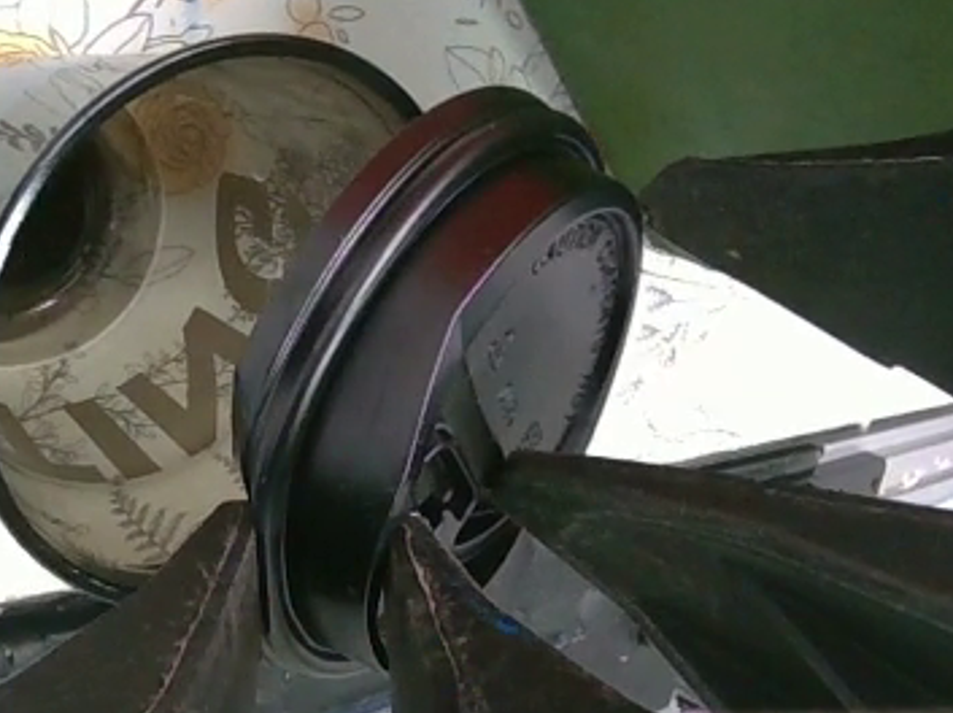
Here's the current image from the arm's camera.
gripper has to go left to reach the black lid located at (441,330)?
No
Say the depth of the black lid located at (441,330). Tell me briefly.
It's about 12.3 cm away.
